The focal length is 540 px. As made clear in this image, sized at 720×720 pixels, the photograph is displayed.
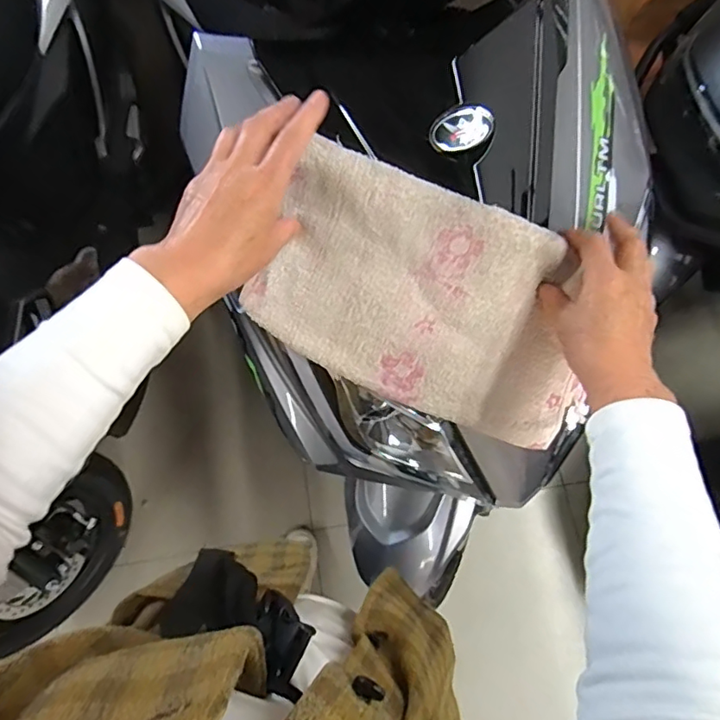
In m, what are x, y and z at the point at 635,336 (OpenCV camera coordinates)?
(0.198, -0.017, 0.391)

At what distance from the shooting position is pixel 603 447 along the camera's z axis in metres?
0.358

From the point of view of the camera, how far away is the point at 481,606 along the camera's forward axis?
1045 mm

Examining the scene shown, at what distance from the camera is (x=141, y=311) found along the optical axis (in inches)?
13.72

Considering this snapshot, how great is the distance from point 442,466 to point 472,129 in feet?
1.078

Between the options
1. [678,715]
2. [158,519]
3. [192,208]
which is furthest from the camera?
[158,519]

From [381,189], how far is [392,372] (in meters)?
0.155

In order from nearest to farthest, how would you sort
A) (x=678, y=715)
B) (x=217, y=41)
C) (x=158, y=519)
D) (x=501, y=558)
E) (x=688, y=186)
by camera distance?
1. (x=678, y=715)
2. (x=217, y=41)
3. (x=688, y=186)
4. (x=501, y=558)
5. (x=158, y=519)

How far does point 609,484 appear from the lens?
34.2 cm

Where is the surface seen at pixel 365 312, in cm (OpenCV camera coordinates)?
(0.5, -4.0, 46.1)

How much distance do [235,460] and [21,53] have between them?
3.021 feet

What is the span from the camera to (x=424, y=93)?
48.1 centimetres

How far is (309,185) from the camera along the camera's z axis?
0.430 metres

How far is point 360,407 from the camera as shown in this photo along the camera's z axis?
573mm

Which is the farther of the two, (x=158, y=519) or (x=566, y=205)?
(x=158, y=519)

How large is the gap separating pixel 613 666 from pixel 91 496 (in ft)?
3.628

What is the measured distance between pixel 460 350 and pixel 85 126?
38.75 inches

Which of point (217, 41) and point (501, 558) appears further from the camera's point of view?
point (501, 558)

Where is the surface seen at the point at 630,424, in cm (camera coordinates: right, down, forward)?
(17.3, 4.1, 34.8)

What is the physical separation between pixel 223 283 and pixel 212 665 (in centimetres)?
23.4

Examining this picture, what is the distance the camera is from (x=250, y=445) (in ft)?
4.375

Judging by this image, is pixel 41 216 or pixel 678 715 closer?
pixel 678 715

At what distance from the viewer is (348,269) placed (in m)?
0.449
